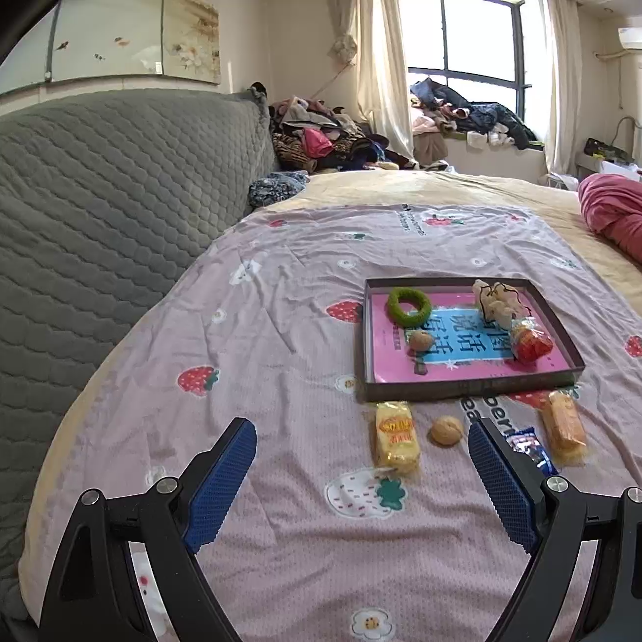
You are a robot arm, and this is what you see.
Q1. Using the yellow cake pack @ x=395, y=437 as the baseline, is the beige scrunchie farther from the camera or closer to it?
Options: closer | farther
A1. farther

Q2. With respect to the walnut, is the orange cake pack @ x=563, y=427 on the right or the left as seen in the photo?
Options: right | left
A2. right

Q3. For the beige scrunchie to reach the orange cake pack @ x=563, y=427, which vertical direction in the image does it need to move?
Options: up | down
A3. down

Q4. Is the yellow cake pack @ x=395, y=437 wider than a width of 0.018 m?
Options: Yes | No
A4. Yes

